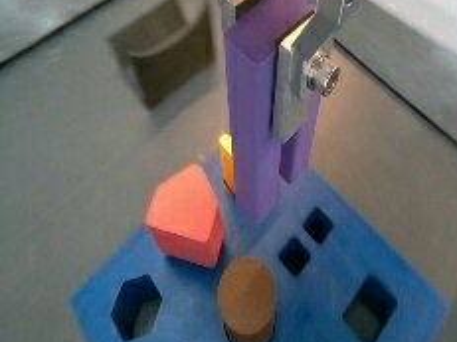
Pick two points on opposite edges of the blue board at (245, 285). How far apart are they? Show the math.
Real span: about 29.6 cm
Edges: (86, 285), (428, 285)
Apparent span = 428 - 86 = 342 px
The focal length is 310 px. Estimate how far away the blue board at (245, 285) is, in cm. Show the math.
Depth = focal length * real span / apparent span = 310 * 29.6 / 342 = 26.8 cm
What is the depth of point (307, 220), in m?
0.296
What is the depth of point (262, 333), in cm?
21.0
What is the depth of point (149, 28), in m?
0.475
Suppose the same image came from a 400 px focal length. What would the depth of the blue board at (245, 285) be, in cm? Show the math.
Depth = focal length * real span / apparent span = 400 * 29.6 / 342 = 34.6 cm
